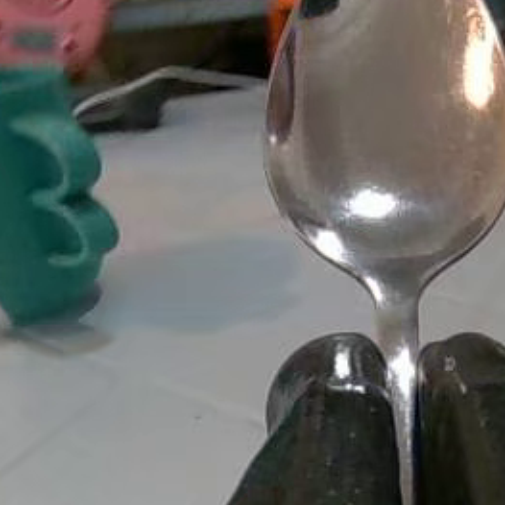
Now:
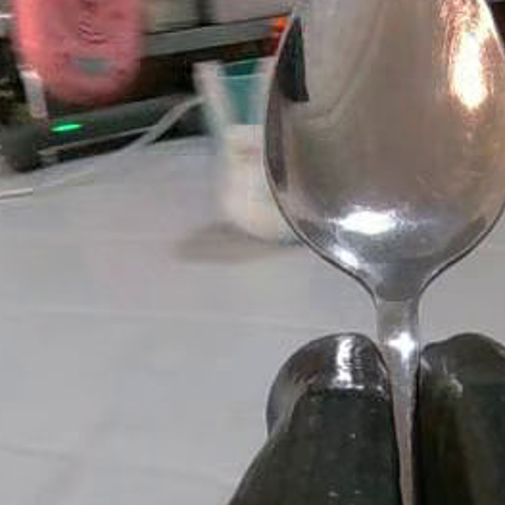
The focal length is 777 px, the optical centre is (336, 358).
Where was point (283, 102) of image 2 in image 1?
moved
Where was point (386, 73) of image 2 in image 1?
moved
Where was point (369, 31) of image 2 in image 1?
moved
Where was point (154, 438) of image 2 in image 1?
out of view
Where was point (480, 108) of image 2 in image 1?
moved
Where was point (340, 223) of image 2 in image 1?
moved
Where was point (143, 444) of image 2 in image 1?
out of view
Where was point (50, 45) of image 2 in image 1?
out of view
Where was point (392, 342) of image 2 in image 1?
moved
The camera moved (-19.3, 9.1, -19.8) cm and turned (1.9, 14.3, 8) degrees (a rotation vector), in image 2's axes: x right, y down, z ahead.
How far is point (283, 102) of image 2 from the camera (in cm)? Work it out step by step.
Match in image 1: it moved, so can't triangulate
Depth ≈ 12.0 cm
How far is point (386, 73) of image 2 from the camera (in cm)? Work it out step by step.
Match in image 1: it moved, so can't triangulate
Depth ≈ 11.5 cm
